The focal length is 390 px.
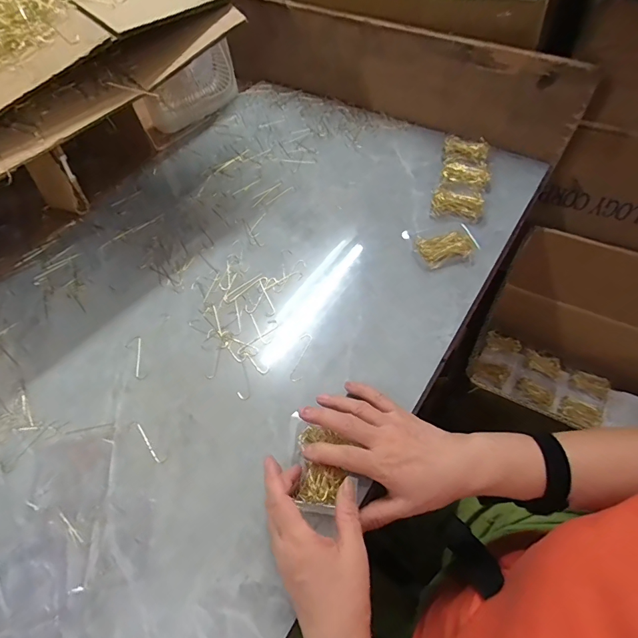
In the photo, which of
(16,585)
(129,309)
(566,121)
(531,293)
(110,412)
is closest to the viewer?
(16,585)

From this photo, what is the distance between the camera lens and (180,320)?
511 mm

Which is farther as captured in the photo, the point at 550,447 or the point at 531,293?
the point at 531,293

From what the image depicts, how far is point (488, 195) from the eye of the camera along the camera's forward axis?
0.611 m

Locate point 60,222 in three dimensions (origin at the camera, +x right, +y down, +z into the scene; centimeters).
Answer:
(-41.8, -15.6, 63.5)

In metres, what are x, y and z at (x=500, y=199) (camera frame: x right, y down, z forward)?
(0.283, -0.186, 0.614)

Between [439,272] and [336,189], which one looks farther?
[336,189]

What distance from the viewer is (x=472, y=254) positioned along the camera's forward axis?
529 millimetres

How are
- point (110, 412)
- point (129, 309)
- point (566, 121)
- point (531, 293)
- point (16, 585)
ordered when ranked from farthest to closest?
1. point (531, 293)
2. point (566, 121)
3. point (129, 309)
4. point (110, 412)
5. point (16, 585)

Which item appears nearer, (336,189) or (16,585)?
(16,585)

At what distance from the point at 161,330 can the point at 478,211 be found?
1.559 ft

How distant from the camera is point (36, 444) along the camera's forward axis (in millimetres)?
429

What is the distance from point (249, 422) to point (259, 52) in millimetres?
799

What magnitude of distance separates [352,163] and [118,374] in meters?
0.493

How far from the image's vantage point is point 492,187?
616 mm

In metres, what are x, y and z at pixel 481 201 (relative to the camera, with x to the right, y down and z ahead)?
(0.239, -0.173, 0.578)

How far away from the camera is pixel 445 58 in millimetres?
640

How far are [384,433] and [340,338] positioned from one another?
0.466 ft

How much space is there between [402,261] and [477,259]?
0.099 m

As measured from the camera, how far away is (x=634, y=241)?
745 millimetres

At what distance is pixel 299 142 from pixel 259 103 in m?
0.168

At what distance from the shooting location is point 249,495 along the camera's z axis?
1.271 feet

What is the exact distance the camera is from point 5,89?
404 mm
